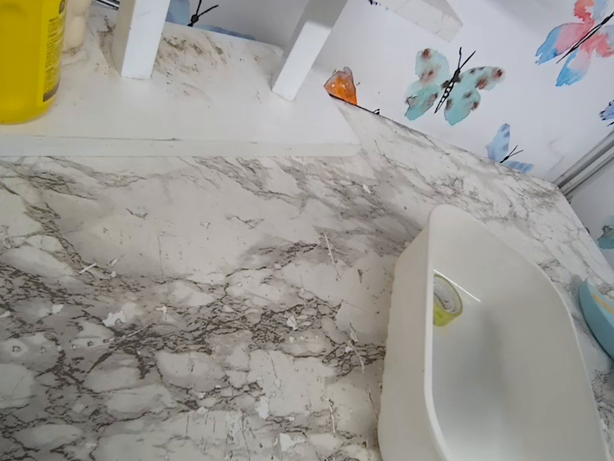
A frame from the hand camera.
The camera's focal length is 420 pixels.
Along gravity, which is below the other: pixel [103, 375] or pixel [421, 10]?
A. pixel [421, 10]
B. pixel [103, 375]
B
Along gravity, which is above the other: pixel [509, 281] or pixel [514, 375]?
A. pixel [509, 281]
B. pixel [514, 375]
A
